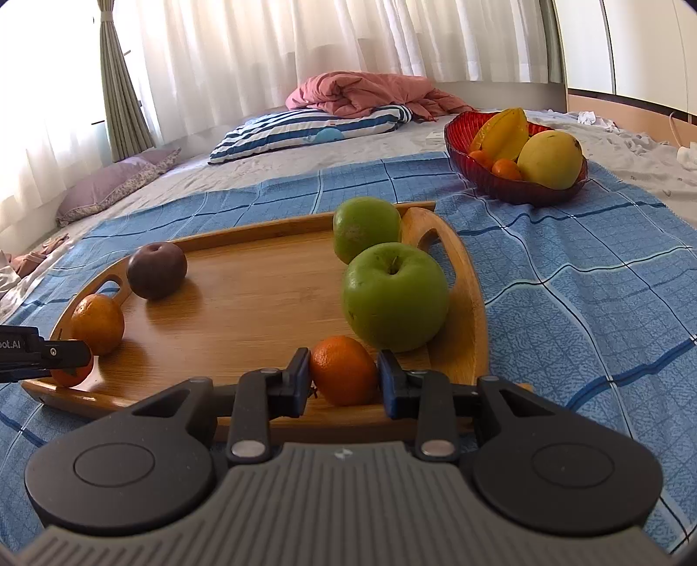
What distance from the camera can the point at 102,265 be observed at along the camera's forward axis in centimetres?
40.0

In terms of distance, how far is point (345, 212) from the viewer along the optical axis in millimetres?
249

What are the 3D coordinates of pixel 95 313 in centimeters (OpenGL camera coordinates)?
(-20.0, -2.9, -20.3)

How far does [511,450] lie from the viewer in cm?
5.2

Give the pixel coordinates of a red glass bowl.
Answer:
(514,187)

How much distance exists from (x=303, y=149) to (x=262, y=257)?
2.437 feet

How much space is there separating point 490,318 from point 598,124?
1204 millimetres

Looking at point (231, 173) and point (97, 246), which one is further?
point (231, 173)

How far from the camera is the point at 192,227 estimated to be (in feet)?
1.50

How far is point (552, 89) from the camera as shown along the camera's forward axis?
50.12 inches

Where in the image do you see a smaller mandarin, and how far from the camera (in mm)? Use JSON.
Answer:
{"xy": [342, 368], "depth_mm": 128}

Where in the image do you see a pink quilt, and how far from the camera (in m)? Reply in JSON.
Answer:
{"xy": [366, 93], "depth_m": 0.957}

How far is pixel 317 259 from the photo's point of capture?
0.30m

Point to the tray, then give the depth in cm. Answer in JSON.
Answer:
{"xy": [472, 313], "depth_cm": 16.7}

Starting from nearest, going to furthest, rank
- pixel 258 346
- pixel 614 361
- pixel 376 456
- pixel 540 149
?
pixel 376 456 → pixel 614 361 → pixel 258 346 → pixel 540 149

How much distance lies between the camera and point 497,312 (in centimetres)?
20.1

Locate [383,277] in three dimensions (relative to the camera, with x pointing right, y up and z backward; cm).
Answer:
(1.9, -0.1, -16.4)

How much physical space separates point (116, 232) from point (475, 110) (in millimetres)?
1391

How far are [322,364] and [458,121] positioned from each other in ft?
1.52

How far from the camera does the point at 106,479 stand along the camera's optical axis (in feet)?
0.12

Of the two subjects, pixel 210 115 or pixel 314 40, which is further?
pixel 210 115
